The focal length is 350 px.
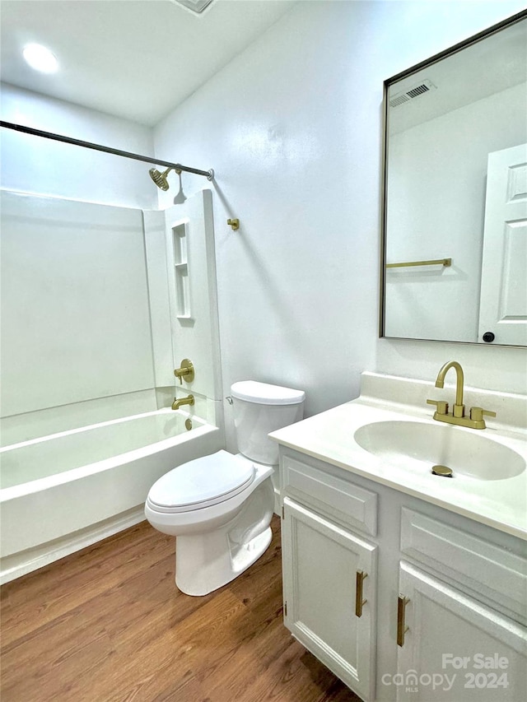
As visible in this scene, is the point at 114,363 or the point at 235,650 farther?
the point at 114,363

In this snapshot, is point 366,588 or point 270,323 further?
point 270,323

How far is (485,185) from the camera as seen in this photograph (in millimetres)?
1096

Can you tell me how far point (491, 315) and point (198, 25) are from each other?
1.83 m

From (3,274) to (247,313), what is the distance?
58.5 inches

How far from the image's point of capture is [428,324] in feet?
4.13

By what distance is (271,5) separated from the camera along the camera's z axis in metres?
1.53

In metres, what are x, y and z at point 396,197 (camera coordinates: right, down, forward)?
(0.49, -0.57, 1.29)

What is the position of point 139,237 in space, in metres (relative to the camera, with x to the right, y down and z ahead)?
(-0.92, -0.84, 2.57)

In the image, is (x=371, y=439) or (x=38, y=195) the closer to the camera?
(x=371, y=439)

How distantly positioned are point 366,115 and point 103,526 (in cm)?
235

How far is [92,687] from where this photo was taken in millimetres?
1165

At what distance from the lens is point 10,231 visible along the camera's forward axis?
6.86ft

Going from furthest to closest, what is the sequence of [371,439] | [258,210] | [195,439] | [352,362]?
[195,439]
[258,210]
[352,362]
[371,439]

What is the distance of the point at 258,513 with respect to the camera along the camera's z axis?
5.98 feet

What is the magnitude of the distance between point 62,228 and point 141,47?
112 centimetres

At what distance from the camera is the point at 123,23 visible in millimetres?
1613

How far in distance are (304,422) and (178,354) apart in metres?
1.62

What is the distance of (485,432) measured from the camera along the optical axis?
41.3 inches

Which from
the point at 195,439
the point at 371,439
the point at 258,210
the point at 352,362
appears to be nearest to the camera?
the point at 371,439

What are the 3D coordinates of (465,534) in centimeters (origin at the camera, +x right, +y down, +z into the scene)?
(42, 38, 73)

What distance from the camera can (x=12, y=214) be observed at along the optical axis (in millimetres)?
2090

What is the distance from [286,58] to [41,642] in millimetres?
2653
